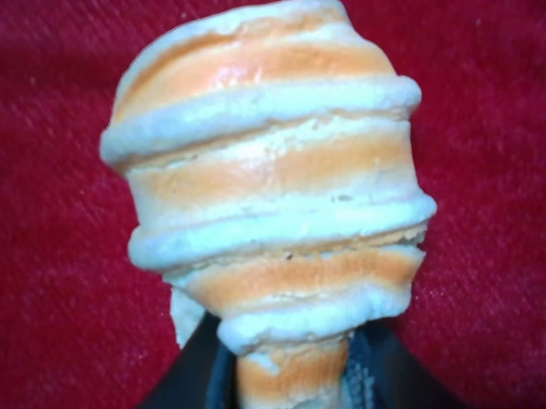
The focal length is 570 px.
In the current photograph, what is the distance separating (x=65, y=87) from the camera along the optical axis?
0.455ft

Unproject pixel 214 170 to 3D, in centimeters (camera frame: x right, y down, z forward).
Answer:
(-0.9, -0.5, 9.1)

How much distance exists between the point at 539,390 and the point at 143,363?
0.098 metres

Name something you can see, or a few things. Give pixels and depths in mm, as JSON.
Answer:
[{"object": "loaf", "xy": [270, 189], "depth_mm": 89}]

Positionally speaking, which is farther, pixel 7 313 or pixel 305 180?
pixel 7 313

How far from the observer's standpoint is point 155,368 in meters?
0.147

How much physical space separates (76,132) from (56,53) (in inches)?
0.75

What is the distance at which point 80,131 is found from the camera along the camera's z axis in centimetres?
14.0

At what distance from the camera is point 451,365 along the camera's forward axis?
141 millimetres

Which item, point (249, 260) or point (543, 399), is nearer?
point (249, 260)

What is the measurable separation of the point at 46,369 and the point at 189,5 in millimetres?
98

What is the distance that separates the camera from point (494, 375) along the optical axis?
0.141 meters

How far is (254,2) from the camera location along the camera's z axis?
13.4 cm

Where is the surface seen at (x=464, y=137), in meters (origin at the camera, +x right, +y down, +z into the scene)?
(0.045, -0.016, 0.135)

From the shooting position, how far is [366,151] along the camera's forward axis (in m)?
0.093

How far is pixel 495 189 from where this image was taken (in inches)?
5.34

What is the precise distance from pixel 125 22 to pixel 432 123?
0.251 feet
